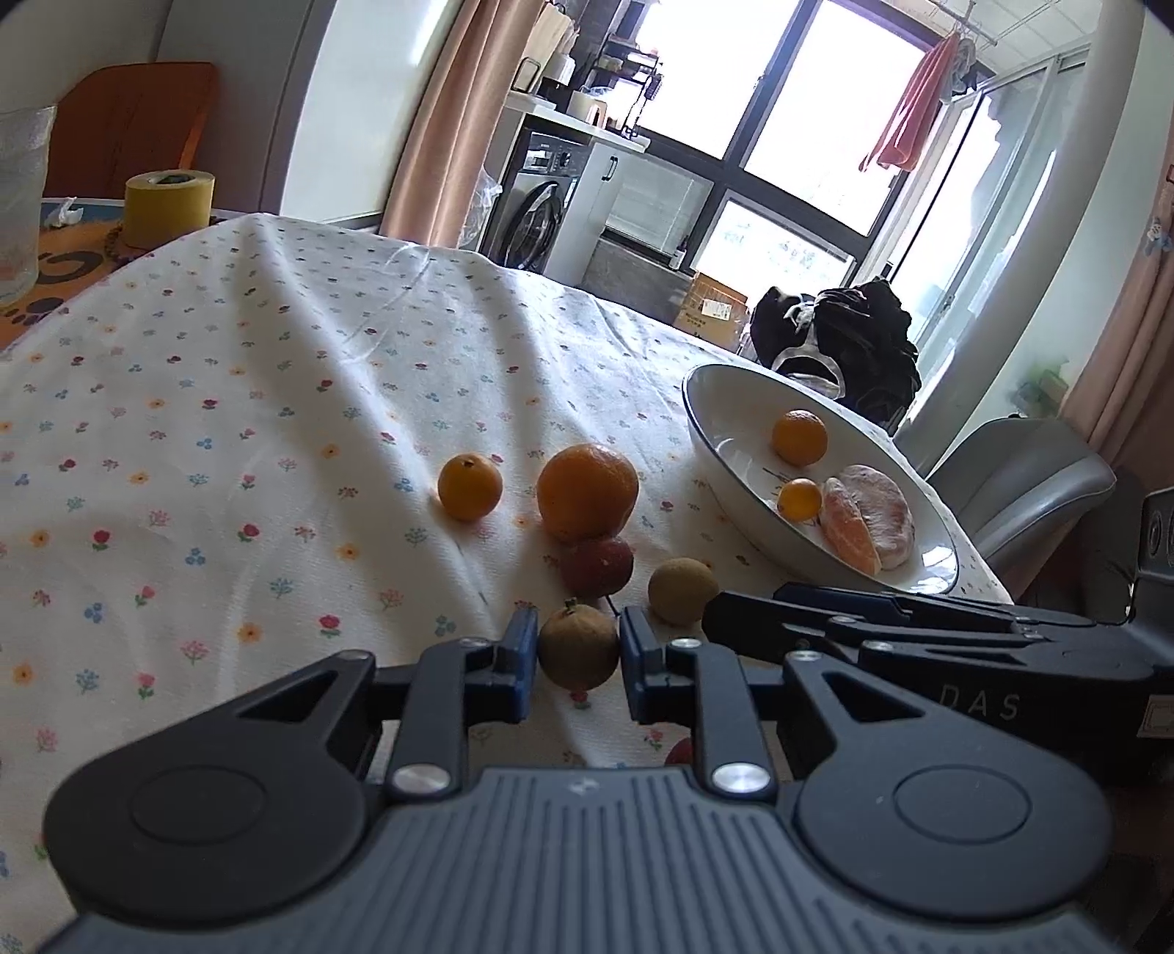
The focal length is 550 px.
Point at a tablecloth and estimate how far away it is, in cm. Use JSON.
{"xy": [221, 412], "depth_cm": 19.5}
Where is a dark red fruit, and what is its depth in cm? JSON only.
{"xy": [596, 566], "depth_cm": 18.9}
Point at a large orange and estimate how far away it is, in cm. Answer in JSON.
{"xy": [588, 490], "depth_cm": 20.0}
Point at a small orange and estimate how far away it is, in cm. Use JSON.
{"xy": [470, 486], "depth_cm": 20.0}
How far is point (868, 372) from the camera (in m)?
1.083
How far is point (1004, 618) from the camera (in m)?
0.146
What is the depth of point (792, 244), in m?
2.435
